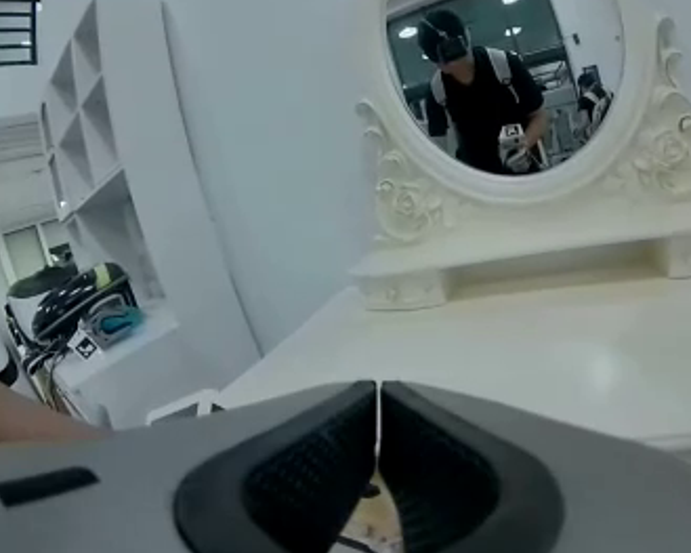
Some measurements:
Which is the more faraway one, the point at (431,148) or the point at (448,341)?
The point at (431,148).
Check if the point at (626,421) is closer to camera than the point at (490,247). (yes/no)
yes
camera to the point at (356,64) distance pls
About 56.2 centimetres from the camera.
